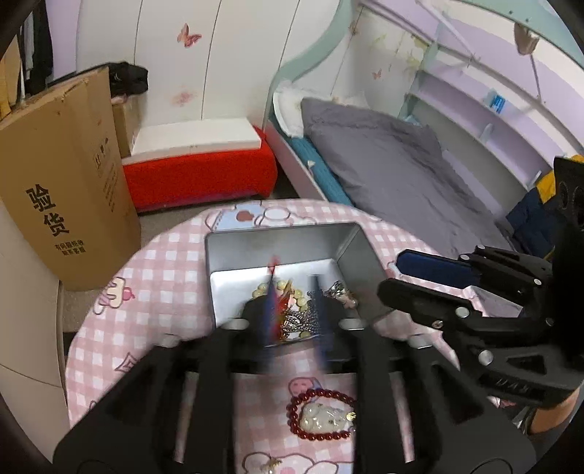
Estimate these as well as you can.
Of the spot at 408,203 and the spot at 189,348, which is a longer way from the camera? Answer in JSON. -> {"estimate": "spot at 408,203"}
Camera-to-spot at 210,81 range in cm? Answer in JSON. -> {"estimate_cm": 95.5}
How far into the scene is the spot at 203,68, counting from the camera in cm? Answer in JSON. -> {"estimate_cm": 87.9}
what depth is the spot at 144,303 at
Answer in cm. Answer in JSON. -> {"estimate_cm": 17.0}
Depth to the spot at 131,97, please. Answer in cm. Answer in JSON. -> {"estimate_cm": 68.4}
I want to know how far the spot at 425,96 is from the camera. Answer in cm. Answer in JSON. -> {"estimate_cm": 134.6}
